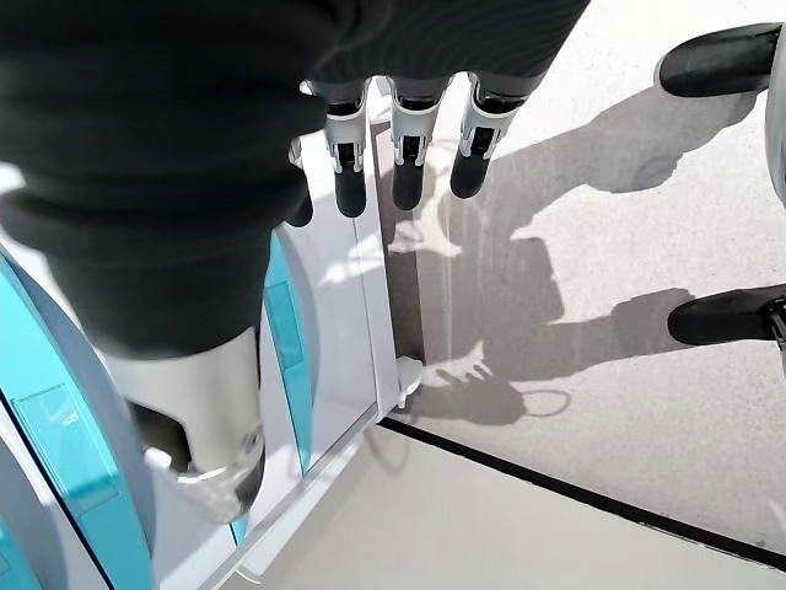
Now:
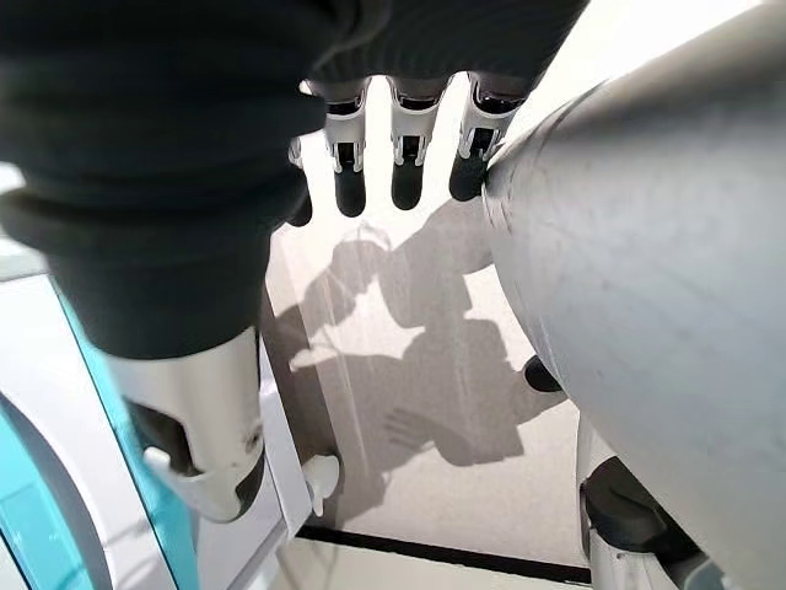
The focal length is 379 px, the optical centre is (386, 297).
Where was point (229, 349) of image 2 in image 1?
on the gripper
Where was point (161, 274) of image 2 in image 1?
on the gripper
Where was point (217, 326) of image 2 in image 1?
on the gripper
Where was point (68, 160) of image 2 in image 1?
on the gripper
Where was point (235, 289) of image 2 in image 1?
on the gripper
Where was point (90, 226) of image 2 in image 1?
on the gripper
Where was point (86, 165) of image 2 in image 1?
on the gripper
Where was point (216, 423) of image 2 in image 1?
on the gripper
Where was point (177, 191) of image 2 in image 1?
on the gripper
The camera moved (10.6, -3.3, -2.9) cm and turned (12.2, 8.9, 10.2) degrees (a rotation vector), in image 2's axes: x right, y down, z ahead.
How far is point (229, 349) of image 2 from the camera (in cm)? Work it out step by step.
Match in image 1: it moves with the camera, so can't triangulate
Depth ≈ 6.0 cm
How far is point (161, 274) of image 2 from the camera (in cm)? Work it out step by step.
Match in image 1: it moves with the camera, so can't triangulate
Depth ≈ 4.8 cm
